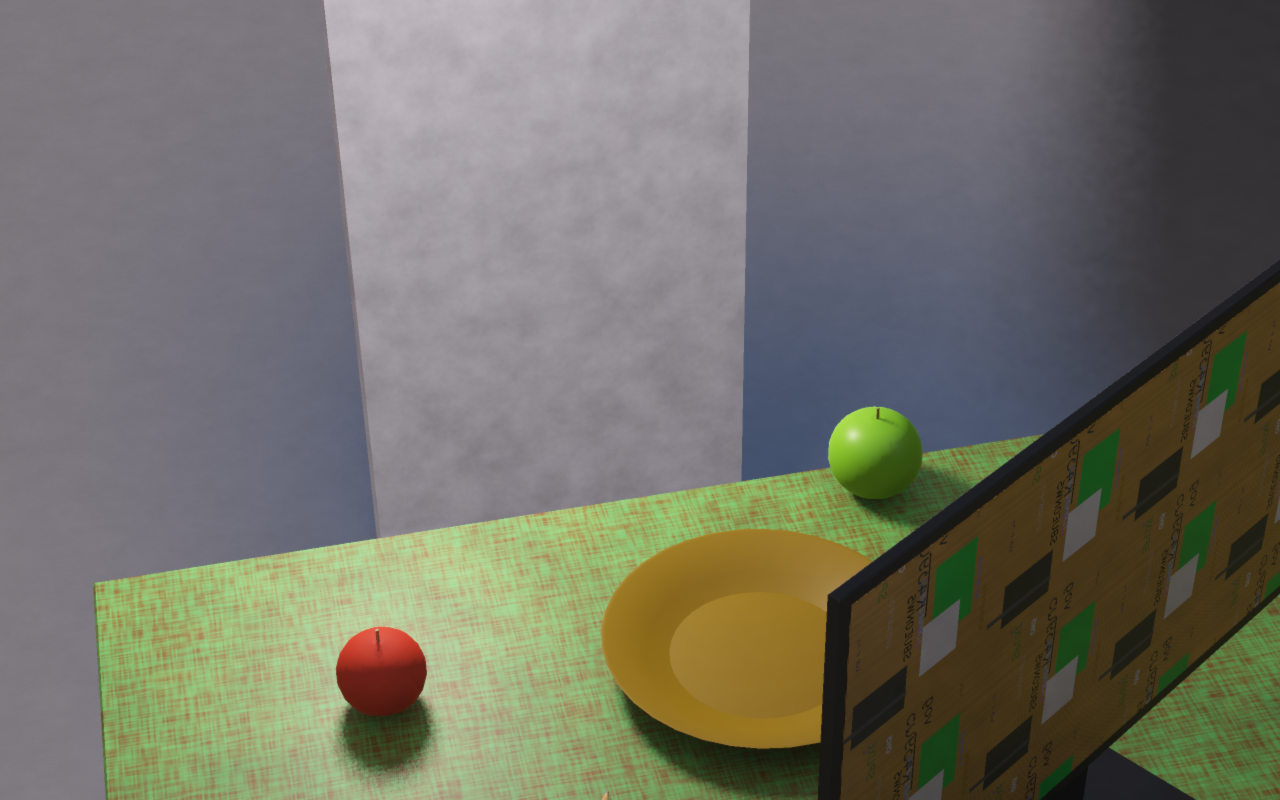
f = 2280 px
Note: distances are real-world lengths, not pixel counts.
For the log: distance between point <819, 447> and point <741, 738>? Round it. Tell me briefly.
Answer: approx 6 feet
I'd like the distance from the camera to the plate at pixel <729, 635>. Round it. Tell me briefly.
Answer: The camera is 6 feet from the plate at pixel <729, 635>.
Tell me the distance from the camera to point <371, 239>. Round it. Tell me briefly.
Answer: Roughly 9 feet from the viewpoint.
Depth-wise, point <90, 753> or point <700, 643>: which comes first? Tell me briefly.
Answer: point <700, 643>
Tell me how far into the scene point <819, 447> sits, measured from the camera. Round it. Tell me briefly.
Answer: The camera is 11 feet from point <819, 447>.
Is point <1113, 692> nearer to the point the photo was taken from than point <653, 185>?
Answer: Yes
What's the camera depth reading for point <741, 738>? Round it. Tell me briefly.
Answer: The camera is 5 feet from point <741, 738>.
